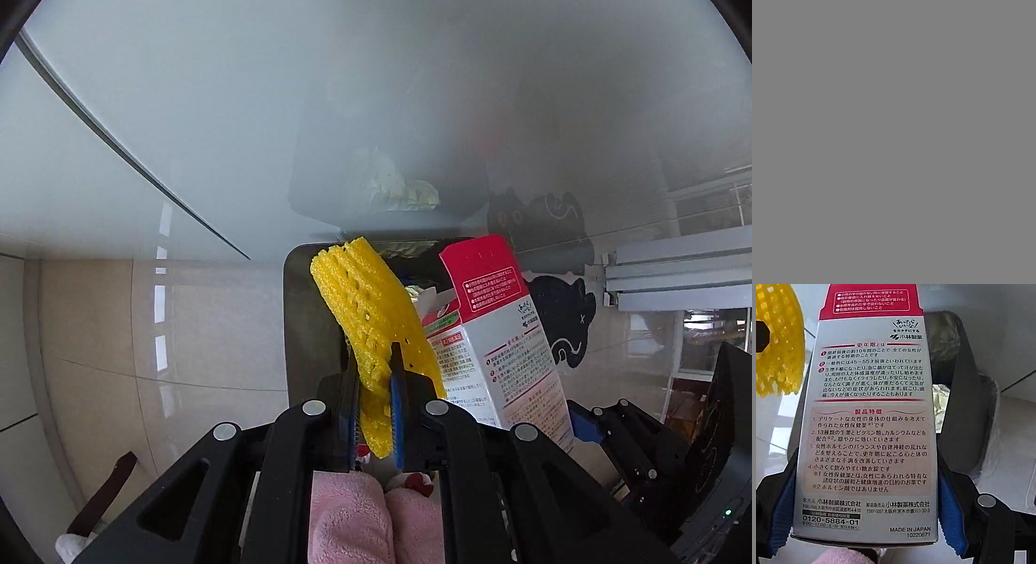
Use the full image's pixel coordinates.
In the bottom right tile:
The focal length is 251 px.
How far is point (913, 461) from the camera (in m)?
0.094
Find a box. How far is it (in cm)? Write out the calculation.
Location: (869, 409)
Edge pixels: (803, 407), (933, 407)
Size in the image = 933 - 803 = 130 px
Real size: about 5.5 cm
Distance from the camera = focal length * real size / size in the image = 251 * 5.5 / 130 = 10.6 cm
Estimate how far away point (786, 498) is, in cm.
8.3
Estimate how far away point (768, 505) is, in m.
0.074
